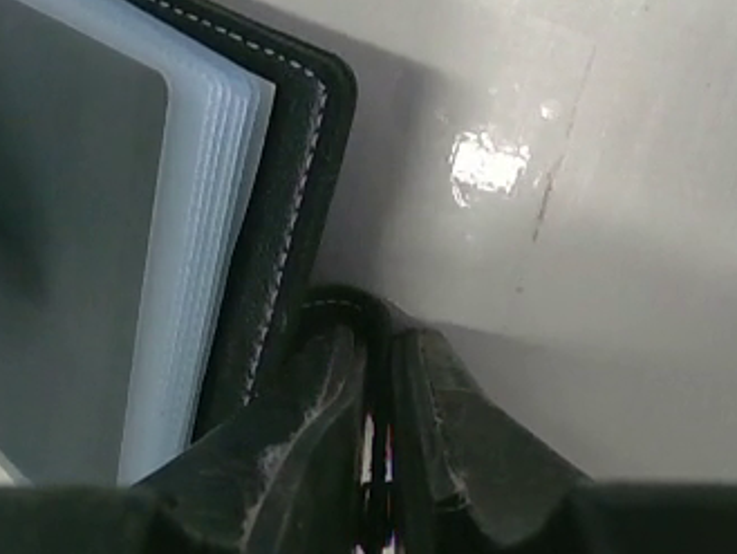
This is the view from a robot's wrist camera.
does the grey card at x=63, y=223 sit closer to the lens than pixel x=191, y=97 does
No
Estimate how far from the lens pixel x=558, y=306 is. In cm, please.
13.8 centimeters, roughly.
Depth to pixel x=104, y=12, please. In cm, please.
The camera is 12.6 centimeters from pixel x=104, y=12.
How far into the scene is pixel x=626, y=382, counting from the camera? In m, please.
It's about 0.137 meters away.
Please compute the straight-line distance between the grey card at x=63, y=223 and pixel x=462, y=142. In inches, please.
Around 2.6 inches, point to point.
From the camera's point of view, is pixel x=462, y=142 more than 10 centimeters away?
Yes
